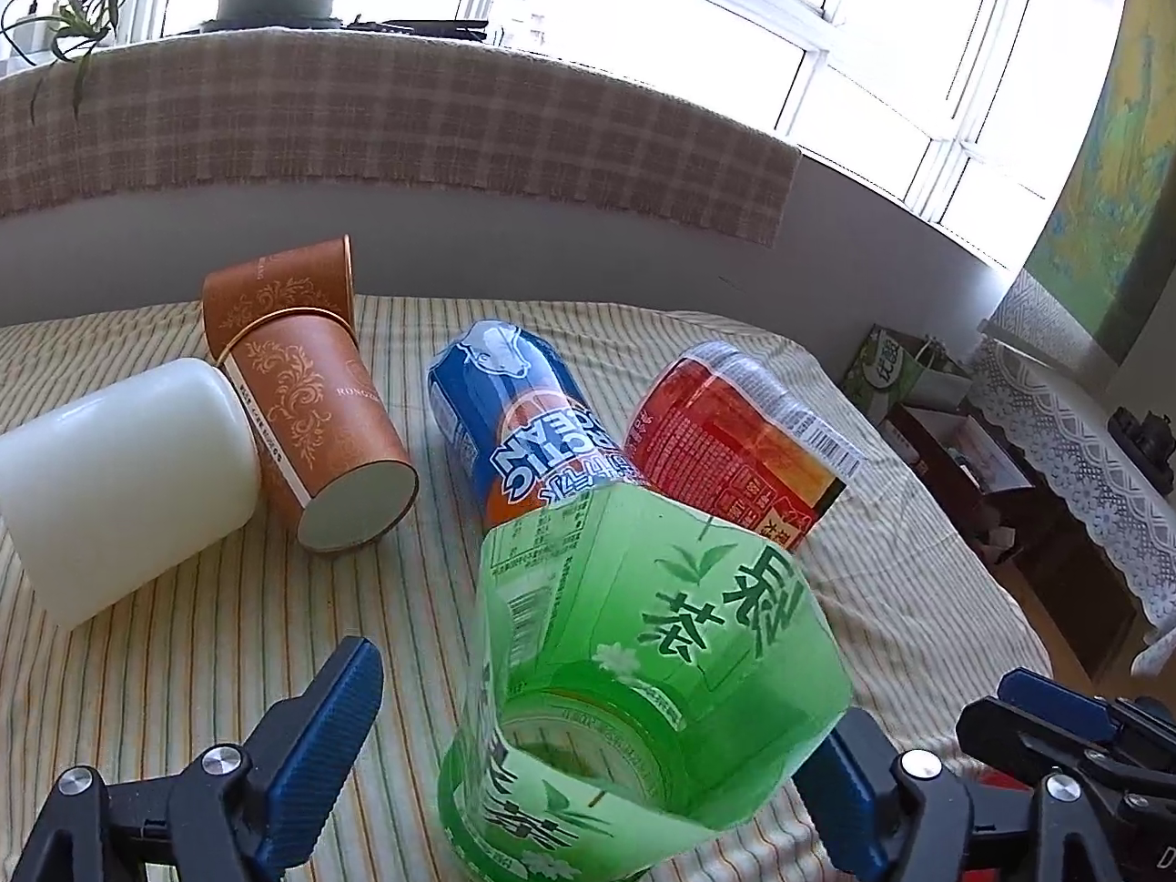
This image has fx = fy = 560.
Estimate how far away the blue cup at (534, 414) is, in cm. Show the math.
True span ≈ 5.8 cm
Edges: (454, 454), (582, 392)
Span in pixels = √((582 − 454)² + (454 − 392)²) = 142 px
Distance from the camera = focal length × true span / span in pixels = 560 × 5.8 / 142 = 22.9 cm
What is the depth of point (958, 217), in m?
1.444
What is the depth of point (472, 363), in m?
0.229
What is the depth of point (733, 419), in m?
0.227
